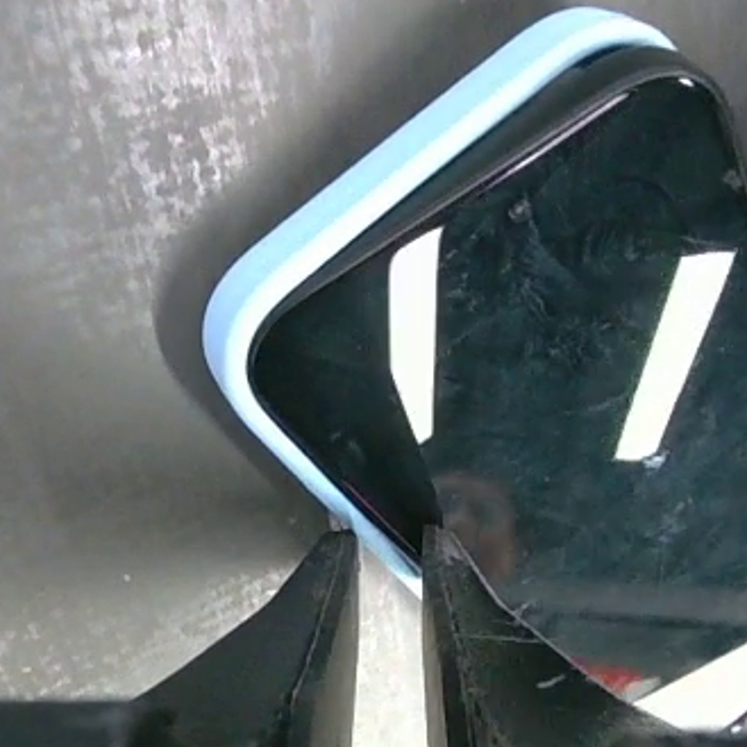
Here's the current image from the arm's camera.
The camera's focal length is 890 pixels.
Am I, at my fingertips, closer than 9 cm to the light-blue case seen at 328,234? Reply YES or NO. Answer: YES
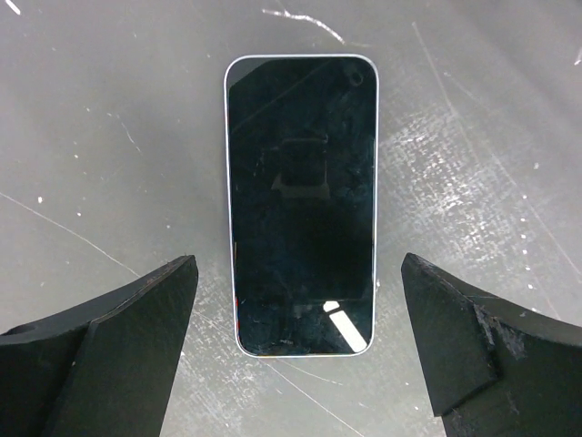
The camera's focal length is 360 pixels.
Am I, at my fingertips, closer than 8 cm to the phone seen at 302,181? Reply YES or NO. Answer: YES
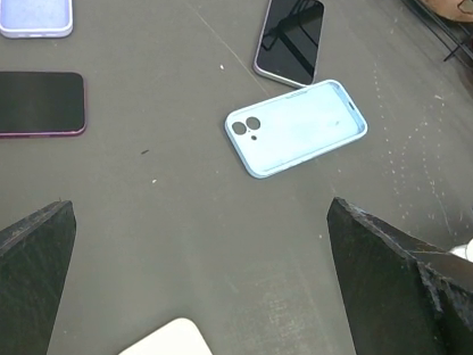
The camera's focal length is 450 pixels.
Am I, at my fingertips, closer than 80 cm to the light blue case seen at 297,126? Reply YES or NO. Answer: YES
